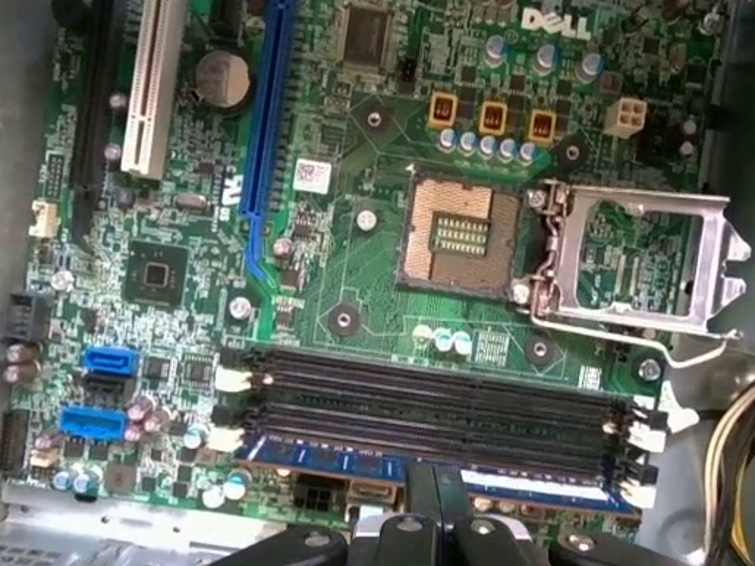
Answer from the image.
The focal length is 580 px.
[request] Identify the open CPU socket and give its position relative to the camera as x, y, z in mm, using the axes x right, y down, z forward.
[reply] 24, -27, 216
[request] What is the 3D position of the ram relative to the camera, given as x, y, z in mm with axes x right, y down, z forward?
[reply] -25, 54, 197
